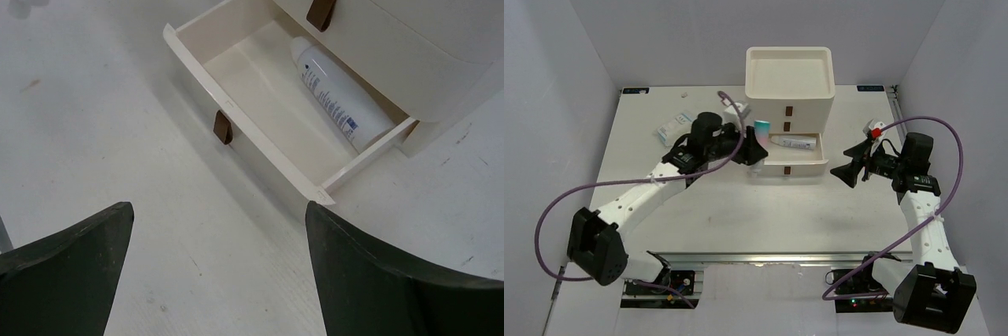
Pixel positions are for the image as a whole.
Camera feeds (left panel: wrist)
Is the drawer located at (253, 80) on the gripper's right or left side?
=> Pretty sure it's right.
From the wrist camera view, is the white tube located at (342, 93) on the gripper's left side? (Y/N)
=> N
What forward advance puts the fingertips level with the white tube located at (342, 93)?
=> Something like 0.211 m.
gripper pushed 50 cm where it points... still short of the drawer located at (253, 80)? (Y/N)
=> N
